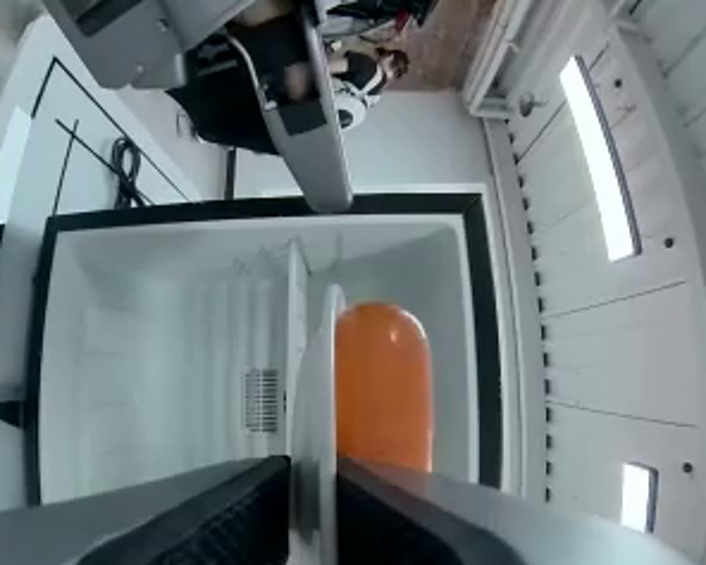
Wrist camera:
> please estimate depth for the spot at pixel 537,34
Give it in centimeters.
approximately 263.8 cm
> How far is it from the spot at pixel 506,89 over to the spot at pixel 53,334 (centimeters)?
approximately 418.1 cm
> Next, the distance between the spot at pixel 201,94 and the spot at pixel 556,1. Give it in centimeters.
approximately 341.6 cm
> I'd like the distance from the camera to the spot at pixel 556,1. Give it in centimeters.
approximately 225.8 cm
